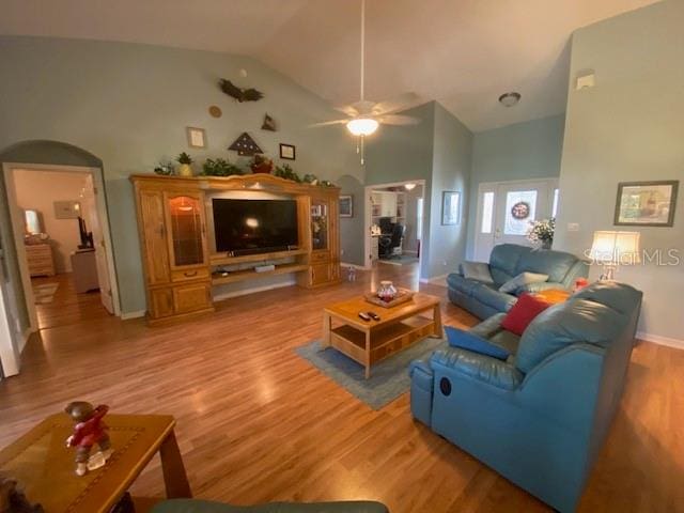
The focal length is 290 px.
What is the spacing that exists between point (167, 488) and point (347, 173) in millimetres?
5914

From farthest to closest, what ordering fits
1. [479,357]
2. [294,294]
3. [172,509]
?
1. [294,294]
2. [479,357]
3. [172,509]

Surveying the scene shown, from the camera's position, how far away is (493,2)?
10.5 ft

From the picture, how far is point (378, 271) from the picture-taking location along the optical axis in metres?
6.93

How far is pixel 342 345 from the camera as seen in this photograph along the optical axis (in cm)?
286

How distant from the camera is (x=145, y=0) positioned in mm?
2994

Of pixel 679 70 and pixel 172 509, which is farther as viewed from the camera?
pixel 679 70

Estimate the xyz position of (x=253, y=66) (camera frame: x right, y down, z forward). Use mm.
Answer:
(-1479, -3181, 4848)

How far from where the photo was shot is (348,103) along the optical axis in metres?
5.76

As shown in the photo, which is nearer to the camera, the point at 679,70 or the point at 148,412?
the point at 148,412

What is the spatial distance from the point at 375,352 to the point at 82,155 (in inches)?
177

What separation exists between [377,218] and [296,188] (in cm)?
440

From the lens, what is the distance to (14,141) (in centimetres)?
324

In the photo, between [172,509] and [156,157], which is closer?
[172,509]

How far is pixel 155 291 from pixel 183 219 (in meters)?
1.02

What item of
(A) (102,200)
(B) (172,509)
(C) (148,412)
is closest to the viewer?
(B) (172,509)

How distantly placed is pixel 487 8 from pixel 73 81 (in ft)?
16.2

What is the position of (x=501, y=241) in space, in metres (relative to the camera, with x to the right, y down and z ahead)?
(3.46, -0.34, 6.27)

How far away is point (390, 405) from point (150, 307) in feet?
10.9

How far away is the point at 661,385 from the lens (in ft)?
8.17

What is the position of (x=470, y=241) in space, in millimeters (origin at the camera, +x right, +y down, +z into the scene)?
(3004, -361, 6742)

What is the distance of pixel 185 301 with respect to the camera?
13.2 ft

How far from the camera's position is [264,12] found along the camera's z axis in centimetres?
363
